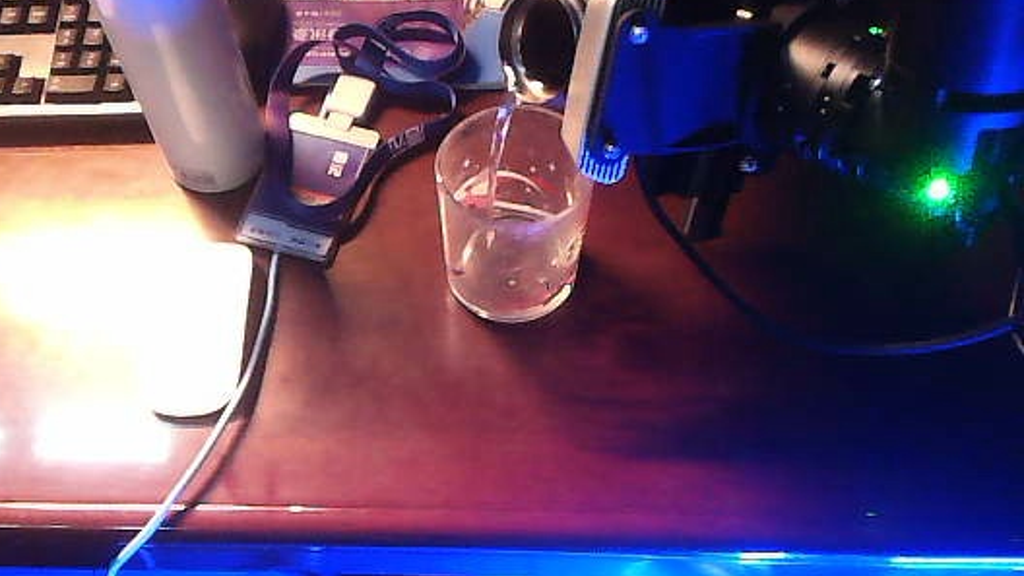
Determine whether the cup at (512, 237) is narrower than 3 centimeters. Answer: no
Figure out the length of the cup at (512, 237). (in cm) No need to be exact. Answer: 11 centimeters
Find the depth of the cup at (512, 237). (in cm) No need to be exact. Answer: 43 centimeters
